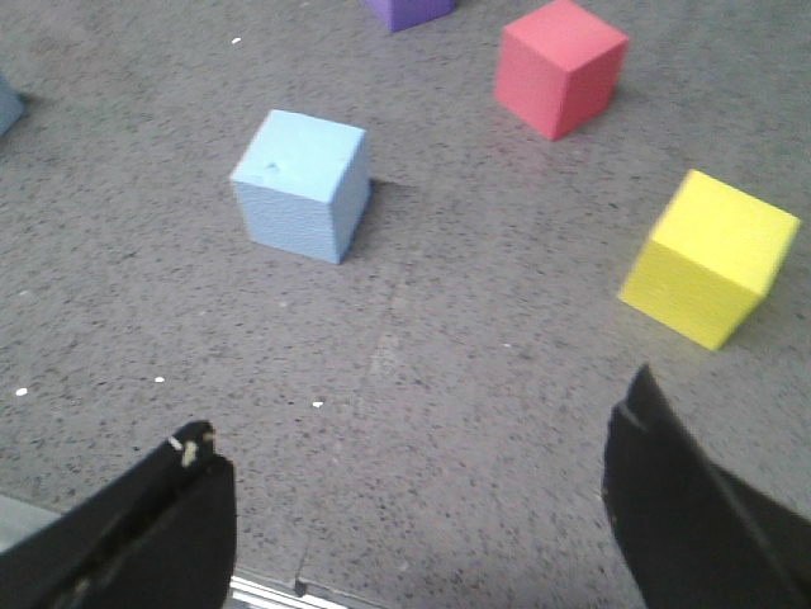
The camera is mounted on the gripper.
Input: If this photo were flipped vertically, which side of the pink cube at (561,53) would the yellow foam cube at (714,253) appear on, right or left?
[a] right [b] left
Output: a
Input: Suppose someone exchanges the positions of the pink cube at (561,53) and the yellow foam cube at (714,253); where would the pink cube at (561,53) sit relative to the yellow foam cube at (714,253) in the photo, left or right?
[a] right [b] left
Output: a
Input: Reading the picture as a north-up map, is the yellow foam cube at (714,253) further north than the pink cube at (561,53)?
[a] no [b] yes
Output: a
